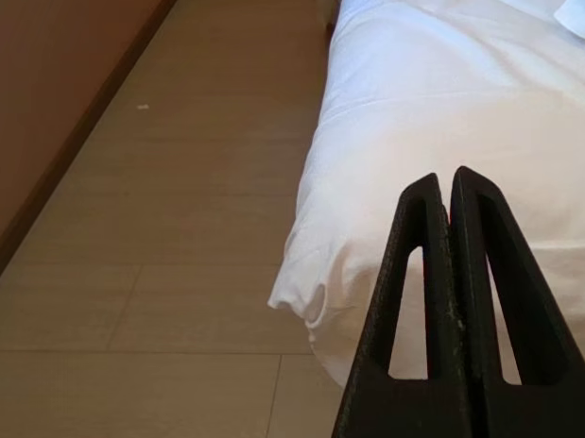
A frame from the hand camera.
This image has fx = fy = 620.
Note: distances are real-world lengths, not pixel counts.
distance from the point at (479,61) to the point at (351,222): 8.2 inches
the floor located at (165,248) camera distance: 49.8 inches
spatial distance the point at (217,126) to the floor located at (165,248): 16.1 inches
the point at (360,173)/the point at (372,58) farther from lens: the point at (372,58)
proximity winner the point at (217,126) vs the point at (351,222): the point at (351,222)
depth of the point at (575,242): 15.9 inches
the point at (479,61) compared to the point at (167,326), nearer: the point at (479,61)
